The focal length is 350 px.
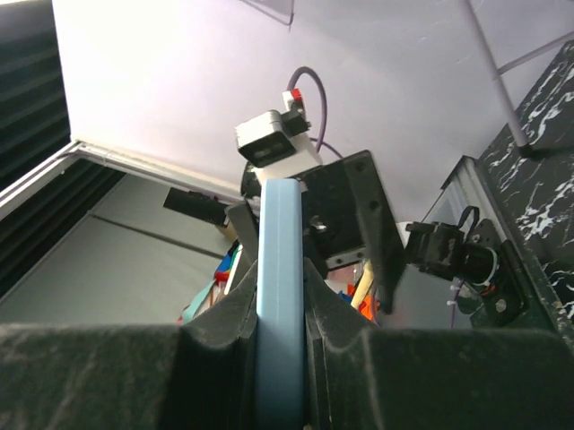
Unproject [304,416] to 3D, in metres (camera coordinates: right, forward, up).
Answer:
(0.004, 0.076, -0.043)

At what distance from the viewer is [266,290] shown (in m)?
0.089

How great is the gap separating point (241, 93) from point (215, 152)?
0.576 ft

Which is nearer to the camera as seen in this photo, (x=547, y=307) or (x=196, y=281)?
(x=547, y=307)

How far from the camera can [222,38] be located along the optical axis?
2.322 feet

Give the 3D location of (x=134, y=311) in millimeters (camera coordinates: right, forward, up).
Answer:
(-1206, 2765, -734)

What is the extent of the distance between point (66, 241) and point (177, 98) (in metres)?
2.902

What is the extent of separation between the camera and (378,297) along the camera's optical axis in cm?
24.3

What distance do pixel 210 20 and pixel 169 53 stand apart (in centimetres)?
12.1

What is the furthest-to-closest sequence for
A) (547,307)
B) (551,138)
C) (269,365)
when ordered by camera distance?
(551,138) → (547,307) → (269,365)

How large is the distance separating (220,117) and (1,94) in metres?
2.157

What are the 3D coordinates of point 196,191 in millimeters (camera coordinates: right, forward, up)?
(-239, 926, 72)

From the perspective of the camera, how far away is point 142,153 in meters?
0.930

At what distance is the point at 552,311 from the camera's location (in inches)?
17.19

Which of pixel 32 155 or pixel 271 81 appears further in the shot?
pixel 32 155

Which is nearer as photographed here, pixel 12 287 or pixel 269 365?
pixel 269 365

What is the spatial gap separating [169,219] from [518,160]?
3.334 meters

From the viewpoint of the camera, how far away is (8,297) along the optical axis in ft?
8.666

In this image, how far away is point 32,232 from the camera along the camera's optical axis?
2808 millimetres

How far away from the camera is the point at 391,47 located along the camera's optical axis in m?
0.663

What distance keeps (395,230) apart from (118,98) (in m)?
0.798

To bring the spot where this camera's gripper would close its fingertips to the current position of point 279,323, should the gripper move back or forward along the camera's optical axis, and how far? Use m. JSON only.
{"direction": "back", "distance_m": 0.065}

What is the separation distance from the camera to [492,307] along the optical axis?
1.765 feet

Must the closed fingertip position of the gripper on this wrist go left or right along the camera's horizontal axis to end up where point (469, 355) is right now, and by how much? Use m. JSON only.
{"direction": "right", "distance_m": 0.018}

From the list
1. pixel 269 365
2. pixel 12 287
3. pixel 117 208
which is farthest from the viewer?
pixel 117 208

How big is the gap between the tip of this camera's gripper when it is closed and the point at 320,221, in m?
0.173

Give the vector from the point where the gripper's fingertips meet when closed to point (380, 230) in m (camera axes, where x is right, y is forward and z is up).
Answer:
(0.072, 0.117, 0.011)
